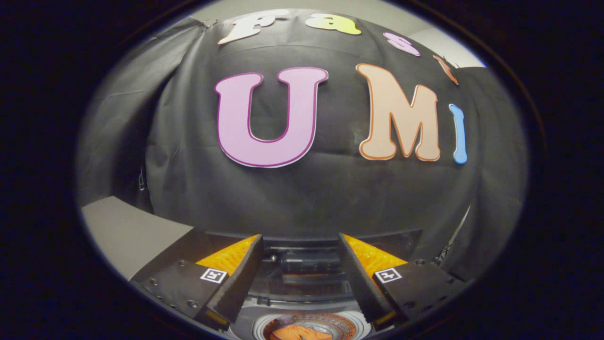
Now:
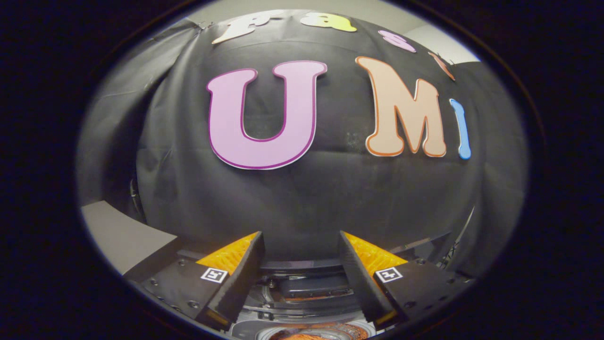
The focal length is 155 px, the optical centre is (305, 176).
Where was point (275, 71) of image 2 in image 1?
[280, 76]
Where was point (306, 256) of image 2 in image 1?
[303, 246]
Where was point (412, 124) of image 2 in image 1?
[406, 130]
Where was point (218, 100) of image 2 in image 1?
[226, 102]
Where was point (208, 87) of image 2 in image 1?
[216, 88]
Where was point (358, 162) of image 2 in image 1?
[353, 163]
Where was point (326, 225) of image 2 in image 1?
[322, 219]
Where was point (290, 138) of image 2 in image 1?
[292, 140]
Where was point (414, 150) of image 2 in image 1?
[406, 154]
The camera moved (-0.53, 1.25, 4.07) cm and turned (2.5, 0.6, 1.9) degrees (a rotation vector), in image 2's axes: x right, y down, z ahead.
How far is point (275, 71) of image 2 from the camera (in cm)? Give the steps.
Match in image 1: (280, 76)
Lens distortion: too large to triangulate
Depth by eye ≈ 27.5 cm
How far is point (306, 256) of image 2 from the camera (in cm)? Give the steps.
Match in image 1: (303, 246)
Lens distortion: too large to triangulate
Depth by eye ≈ 37.7 cm
